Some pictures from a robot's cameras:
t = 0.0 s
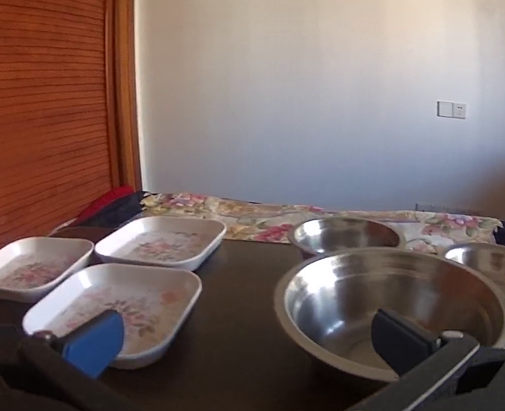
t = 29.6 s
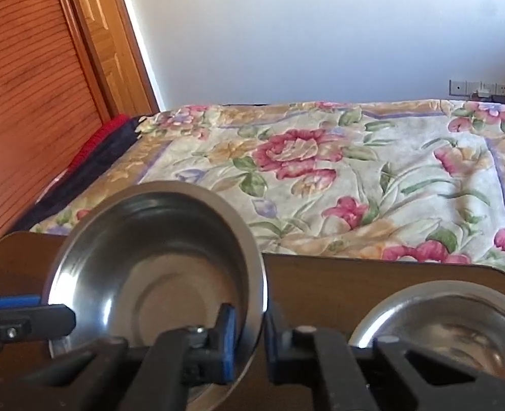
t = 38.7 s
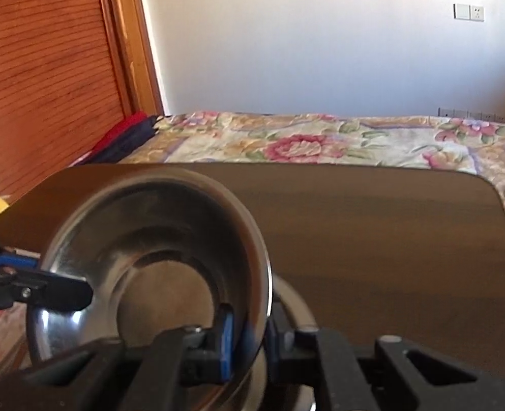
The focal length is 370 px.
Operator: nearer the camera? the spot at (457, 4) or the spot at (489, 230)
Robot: The spot at (489, 230) is closest.
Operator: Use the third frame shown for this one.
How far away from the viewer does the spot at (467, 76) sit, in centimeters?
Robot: About 176 centimeters from the camera.
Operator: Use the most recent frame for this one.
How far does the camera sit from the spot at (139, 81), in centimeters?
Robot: Maybe 230 centimeters.
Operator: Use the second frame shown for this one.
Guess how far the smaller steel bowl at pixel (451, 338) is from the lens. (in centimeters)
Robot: Its depth is about 21 centimeters.
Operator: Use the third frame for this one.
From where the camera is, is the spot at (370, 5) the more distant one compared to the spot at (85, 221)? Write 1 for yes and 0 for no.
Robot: 1
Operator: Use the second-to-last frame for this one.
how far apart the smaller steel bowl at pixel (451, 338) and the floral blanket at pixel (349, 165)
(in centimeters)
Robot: Estimated: 79 centimeters.
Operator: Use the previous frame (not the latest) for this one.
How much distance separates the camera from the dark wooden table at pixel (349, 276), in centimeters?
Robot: Around 31 centimeters.
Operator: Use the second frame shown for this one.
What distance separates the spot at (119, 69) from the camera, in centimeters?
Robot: Somewhere near 209 centimeters.
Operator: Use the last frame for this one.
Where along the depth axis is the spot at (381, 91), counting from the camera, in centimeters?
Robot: I'd estimate 200 centimeters.
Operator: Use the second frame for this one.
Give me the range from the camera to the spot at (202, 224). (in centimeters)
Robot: Estimated at 18 centimeters.
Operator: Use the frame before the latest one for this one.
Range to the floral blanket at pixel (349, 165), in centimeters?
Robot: Its depth is about 96 centimeters.
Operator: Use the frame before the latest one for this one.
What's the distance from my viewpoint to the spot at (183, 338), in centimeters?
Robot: Its depth is about 10 centimeters.
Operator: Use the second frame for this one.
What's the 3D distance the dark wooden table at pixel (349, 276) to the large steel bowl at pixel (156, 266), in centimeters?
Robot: They're about 18 centimeters apart.
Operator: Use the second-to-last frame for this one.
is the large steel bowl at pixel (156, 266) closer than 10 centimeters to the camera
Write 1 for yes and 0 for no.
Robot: 0
